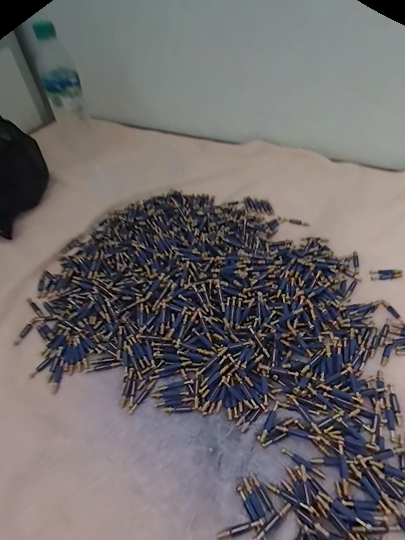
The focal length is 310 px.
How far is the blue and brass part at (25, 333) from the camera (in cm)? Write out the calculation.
Opposite edges: (35, 319), (14, 345)
Physical span ≈ 4.0 cm
Apparent span = sqrt((35 - 14)^2 + (345 - 319)^2) = 33 px
Depth = focal length * physical span / apparent span = 310 * 4.0 / 33 = 37.6 cm
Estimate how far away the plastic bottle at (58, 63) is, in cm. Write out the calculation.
Opposite edges: (40, 20), (81, 119)
Physical span ≈ 19.0 cm
Apparent span = sqrt((81 - 40)^2 + (119 - 20)^2) = 107 px
Depth = focal length * physical span / apparent span = 310 * 19.0 / 107 = 55.0 cm
